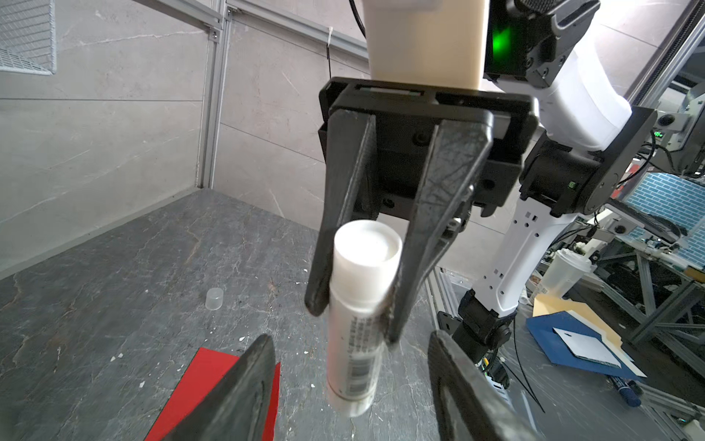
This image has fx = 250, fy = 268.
please estimate depth for the white glue stick at [356, 305]
Report lengths in centimeters. Format: JSON

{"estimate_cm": 8}

